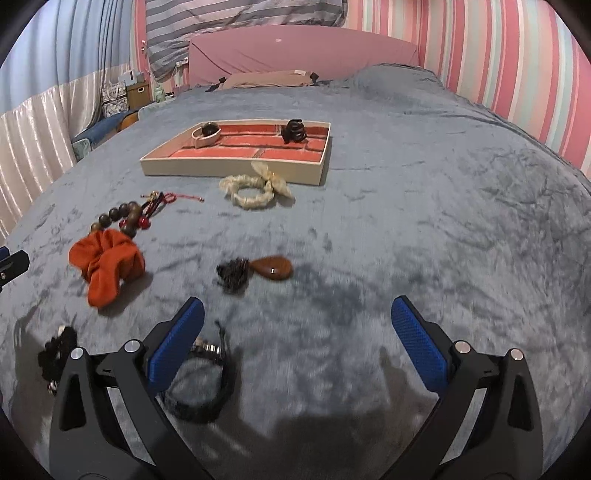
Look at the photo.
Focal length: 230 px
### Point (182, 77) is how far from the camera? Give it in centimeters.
156.9 centimeters.

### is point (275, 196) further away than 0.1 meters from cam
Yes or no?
Yes.

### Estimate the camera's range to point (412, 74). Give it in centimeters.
118.3 centimeters.

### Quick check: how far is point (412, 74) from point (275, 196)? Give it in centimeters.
166.1 centimeters.

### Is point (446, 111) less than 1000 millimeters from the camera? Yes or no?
Yes.

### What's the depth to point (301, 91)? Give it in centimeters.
107.4 centimeters.

